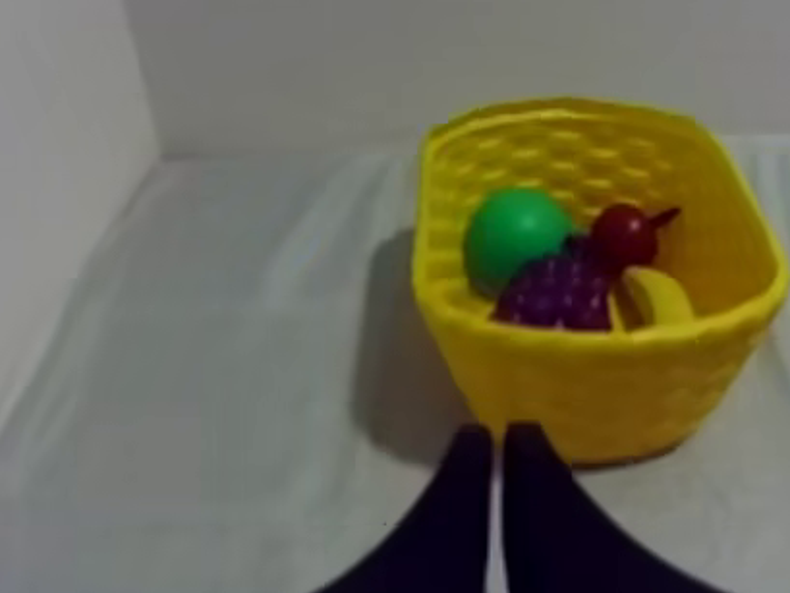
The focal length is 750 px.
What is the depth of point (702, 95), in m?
0.667
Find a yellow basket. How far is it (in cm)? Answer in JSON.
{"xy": [603, 391], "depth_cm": 34.9}
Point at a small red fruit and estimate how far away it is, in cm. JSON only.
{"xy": [622, 230], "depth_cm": 49.5}
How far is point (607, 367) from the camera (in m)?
0.338
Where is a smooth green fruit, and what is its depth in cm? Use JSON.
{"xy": [516, 232], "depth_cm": 47.5}
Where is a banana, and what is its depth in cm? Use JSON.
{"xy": [661, 300], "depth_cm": 44.1}
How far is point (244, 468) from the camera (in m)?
0.414
